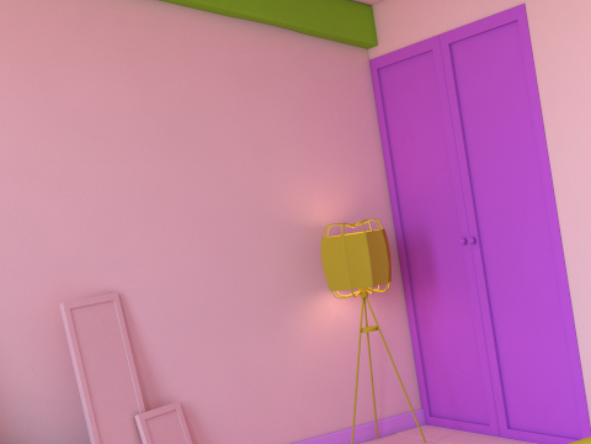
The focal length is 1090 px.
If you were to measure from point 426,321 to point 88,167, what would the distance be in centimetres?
253

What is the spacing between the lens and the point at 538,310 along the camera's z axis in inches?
254

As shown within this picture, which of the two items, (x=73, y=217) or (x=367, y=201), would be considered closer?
(x=73, y=217)

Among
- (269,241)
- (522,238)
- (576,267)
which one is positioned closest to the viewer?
(576,267)

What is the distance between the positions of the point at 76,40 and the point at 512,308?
123 inches

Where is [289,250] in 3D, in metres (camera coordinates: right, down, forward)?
(-0.04, 0.19, 7.25)

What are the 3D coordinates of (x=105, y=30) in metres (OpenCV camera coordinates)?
(-1.18, -1.19, 6.74)

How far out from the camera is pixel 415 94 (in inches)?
285

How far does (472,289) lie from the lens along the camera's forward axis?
22.8 ft

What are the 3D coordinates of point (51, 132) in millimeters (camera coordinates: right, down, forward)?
(-1464, -536, 6544)

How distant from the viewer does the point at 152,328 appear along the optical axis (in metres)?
6.77

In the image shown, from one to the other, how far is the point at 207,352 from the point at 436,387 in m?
1.65

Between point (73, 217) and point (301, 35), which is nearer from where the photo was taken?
point (73, 217)

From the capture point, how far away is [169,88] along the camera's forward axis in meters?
6.92

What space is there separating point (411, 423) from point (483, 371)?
2.78 feet

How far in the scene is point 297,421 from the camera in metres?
7.20

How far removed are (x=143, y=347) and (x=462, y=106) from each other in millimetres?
2478

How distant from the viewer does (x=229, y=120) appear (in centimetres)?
710

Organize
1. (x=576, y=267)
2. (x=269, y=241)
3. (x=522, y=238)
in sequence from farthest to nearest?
(x=269, y=241)
(x=522, y=238)
(x=576, y=267)

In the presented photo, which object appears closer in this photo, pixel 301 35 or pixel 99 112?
pixel 99 112

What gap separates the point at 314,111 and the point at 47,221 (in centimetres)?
199

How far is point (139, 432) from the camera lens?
650 cm

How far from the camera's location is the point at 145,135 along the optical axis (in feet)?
22.4
